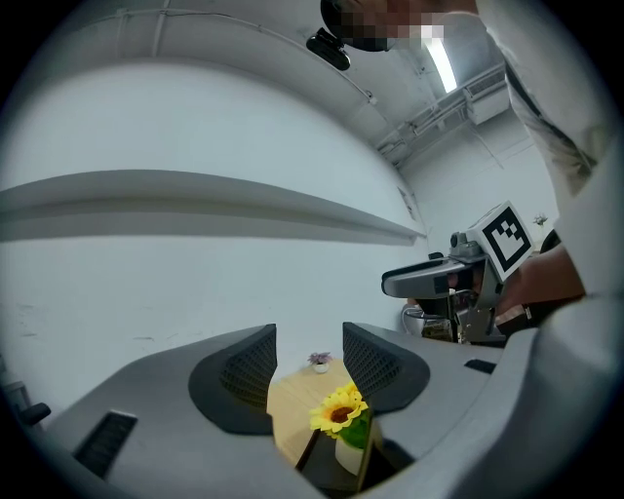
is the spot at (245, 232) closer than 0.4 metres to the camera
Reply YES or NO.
NO.
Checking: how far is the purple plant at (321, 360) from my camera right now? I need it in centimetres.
48.4 centimetres.
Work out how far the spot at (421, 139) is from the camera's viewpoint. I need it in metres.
1.962 metres.
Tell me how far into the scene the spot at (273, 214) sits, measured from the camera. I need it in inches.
26.5 inches.
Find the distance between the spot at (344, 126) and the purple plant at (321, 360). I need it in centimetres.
233.0 centimetres.
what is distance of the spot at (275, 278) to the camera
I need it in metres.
0.586 metres.
